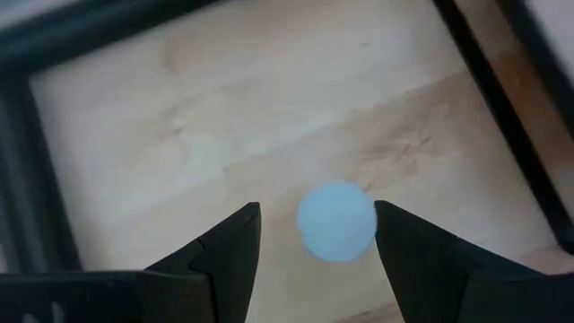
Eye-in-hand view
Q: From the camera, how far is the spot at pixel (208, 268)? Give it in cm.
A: Approximately 6.0 centimetres.
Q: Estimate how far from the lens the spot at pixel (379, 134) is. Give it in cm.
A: The depth is 16.2 centimetres.
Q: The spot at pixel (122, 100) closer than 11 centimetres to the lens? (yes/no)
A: No
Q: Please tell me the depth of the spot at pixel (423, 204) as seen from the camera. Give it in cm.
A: Estimated at 15.6 centimetres.
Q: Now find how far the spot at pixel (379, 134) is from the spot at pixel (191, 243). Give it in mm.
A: I get 123 millimetres.
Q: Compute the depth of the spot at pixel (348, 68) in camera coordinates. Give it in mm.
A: 168 millimetres, roughly.
